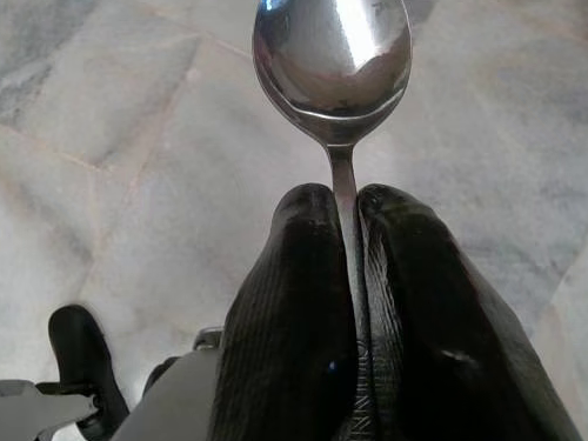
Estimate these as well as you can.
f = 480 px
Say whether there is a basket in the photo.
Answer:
No, there is no basket in view.
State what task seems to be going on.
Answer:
Gripping and holding a spoon
What's the distance from my viewpoint to the spot at pixel (168, 171)? Report lengths in inches.
Answer:
Depth: 26.8 in.
Check whether the distance from the camera to the steel spoon near (333, 33) is below 2 in.
Answer:
No
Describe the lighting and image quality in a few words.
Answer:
Soft indoor light, slightly grainy, with bright reflections on the metal
How far away from the viewer does the spot at pixel (162, 114) sit? Report lengths in inches.
Answer:
27.1 in or so.
